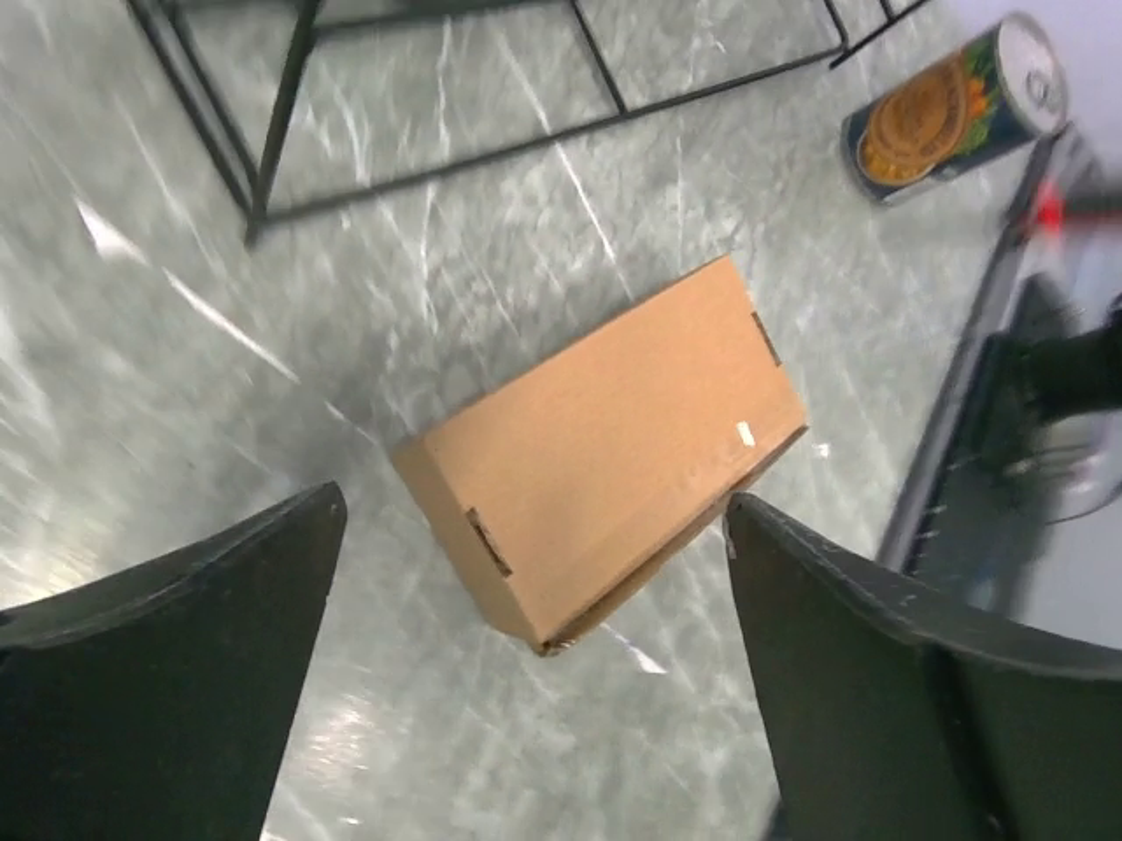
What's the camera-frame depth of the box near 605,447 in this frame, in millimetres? about 287 millimetres
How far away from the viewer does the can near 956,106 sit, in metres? about 0.41 metres
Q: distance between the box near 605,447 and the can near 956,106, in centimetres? about 32 centimetres
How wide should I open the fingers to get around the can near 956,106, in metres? about 0.07 metres
